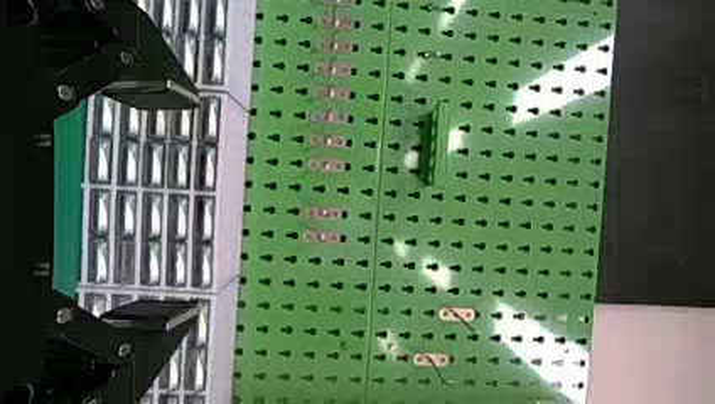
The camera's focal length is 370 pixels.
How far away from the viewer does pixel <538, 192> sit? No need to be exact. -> 79 centimetres.
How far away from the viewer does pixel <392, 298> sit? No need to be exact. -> 77 centimetres.
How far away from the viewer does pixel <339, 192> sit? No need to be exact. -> 77 centimetres.
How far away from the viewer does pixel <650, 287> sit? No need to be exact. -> 88 centimetres.
